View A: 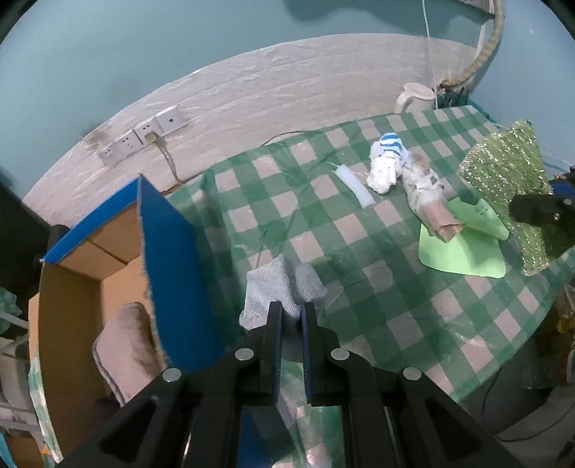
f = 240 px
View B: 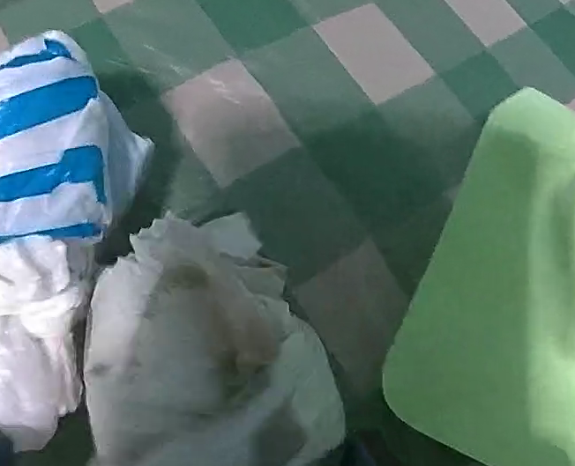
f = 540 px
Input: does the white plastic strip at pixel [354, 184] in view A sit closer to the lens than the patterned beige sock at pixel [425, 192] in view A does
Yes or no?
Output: No.
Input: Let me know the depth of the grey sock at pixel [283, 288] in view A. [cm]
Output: 12 centimetres.
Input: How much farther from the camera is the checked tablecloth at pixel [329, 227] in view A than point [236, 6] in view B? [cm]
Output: 11 centimetres.
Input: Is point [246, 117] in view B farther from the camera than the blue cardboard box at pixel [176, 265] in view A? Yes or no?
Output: No.
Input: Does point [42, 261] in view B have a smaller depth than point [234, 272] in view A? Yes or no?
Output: Yes.
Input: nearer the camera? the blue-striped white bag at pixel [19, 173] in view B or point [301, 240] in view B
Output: The blue-striped white bag at pixel [19, 173] in view B.
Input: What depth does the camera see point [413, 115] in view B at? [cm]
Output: 17 centimetres.
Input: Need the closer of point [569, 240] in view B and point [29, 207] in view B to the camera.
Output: Point [29, 207] in view B.
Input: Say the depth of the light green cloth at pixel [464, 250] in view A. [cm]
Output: 24 centimetres.
